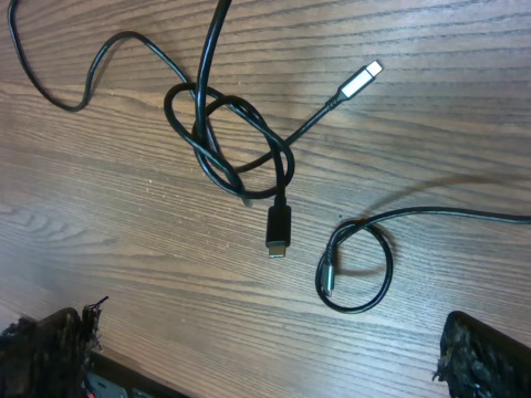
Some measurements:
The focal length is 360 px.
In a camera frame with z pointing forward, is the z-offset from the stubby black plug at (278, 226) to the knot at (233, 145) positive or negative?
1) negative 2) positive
2

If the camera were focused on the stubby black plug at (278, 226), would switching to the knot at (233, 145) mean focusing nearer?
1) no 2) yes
1

